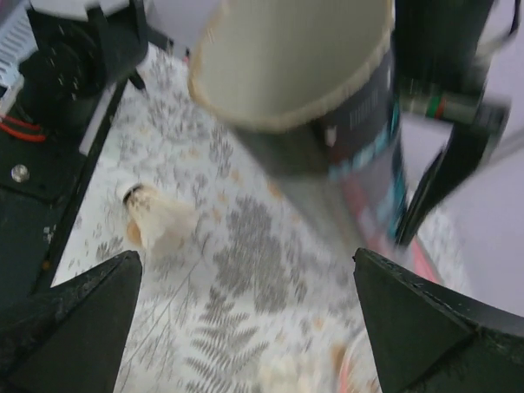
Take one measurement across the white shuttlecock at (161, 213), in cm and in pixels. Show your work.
Actual size ≈ 7.4 cm
Edge pixels: (147, 185), (179, 248)
Size in the image = √((179 - 147)² + (248 - 185)²) = 71 px
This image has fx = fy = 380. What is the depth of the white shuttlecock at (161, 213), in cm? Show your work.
Distance = focal length × actual size / size in the image = 380 × 7.4 / 71 = 39.6 cm
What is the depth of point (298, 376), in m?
0.405
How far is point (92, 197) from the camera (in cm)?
37.4
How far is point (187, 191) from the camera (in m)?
0.444
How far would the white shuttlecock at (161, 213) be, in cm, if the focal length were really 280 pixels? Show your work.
Distance = focal length × actual size / size in the image = 280 × 7.4 / 71 = 29.2 cm
